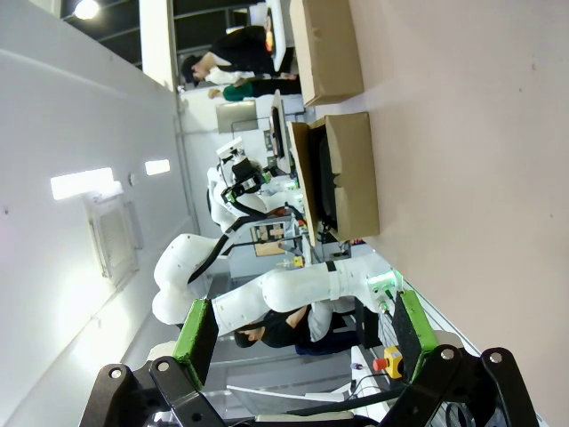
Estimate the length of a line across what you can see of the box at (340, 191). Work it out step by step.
Real span ≈ 23.6 cm
Edges: (327, 115), (349, 239)
Apparent span = √((349 - 327)² + (239 - 115)²) = 126 px
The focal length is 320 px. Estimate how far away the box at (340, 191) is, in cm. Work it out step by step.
Distance = focal length · real span / apparent span = 320 · 23.6 / 126 = 59.9 cm
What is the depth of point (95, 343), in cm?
212.0
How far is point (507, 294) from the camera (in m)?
0.258
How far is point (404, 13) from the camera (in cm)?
35.3
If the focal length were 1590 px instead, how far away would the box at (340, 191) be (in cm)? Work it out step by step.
Distance = focal length · real span / apparent span = 1590 · 23.6 / 126 = 297.8 cm
